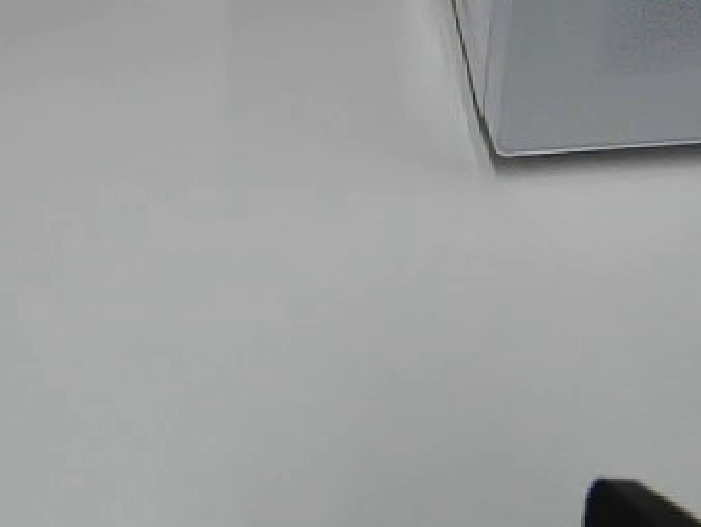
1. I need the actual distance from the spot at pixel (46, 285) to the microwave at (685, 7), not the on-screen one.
Around 30.9 centimeters, point to point.
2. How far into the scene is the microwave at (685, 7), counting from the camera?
The microwave at (685, 7) sits about 44.9 centimeters away.
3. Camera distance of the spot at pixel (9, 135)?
Close to 56.4 centimeters.
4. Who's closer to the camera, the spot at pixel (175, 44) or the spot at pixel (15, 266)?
The spot at pixel (15, 266) sits closer.
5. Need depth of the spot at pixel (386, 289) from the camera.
Looks like 47.3 centimeters.
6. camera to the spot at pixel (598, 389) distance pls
Its depth is about 43.1 centimeters.
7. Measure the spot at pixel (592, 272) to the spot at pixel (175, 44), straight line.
About 29.1 centimeters.
